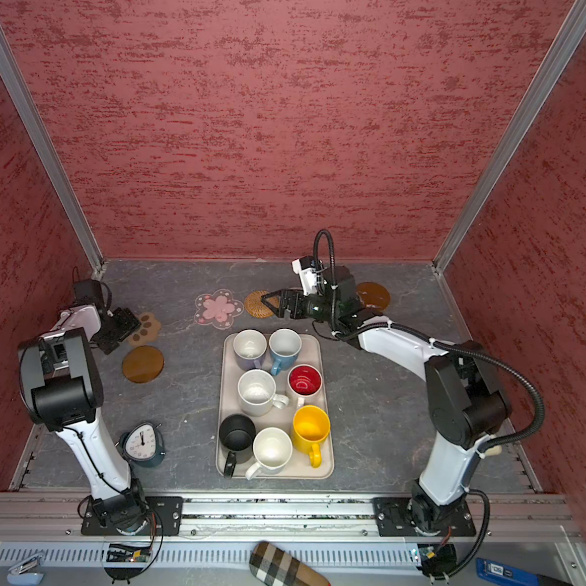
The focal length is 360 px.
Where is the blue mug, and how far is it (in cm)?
(285, 344), 95.7 cm
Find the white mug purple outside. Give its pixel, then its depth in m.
(250, 345), 0.989 m
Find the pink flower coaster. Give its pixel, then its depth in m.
(218, 309), 1.113 m
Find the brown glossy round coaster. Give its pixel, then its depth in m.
(373, 295), 1.136 m
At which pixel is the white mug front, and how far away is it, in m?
(272, 447), 0.841 m
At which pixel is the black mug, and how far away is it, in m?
(238, 430), 0.863 m
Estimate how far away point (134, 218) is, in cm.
113.3
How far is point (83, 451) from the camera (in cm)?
57.7
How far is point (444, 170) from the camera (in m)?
1.00
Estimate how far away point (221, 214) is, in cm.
112.2
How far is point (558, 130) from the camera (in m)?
0.80
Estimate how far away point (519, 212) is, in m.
0.91
